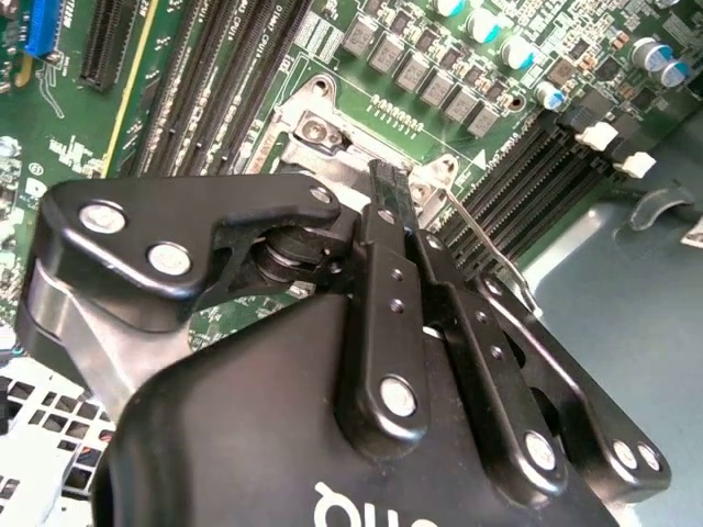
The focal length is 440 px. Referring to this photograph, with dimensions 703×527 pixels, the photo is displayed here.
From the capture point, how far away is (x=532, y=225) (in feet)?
0.617

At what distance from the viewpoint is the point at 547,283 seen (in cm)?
19.6

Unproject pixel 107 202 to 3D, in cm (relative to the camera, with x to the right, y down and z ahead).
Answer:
(-4.2, -1.0, 7.5)

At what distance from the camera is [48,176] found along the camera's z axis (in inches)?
7.03

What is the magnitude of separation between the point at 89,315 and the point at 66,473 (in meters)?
0.244

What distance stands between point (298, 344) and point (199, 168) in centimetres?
12.0

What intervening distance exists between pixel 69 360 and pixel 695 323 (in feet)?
0.552

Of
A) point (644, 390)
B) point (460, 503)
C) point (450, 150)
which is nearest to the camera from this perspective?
point (460, 503)

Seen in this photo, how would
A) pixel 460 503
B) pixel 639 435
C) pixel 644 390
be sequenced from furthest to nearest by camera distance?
pixel 644 390 → pixel 639 435 → pixel 460 503

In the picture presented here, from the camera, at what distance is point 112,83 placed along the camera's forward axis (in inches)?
6.09

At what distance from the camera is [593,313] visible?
16.9cm

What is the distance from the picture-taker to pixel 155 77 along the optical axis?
0.467 ft

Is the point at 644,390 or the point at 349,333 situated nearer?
the point at 349,333

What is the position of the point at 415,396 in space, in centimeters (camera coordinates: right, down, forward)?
(1.1, 2.2, 7.0)

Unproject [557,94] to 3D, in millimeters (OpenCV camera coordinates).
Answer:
(71, -57, 148)

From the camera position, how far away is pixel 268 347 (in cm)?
7.3

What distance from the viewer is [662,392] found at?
0.134m

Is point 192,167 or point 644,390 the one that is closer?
point 644,390

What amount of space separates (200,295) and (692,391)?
0.461ft

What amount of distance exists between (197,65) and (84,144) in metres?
0.060

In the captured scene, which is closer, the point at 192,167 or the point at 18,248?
the point at 192,167

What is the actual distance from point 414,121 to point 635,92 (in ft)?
0.261

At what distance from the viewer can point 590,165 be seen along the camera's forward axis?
15.7 centimetres
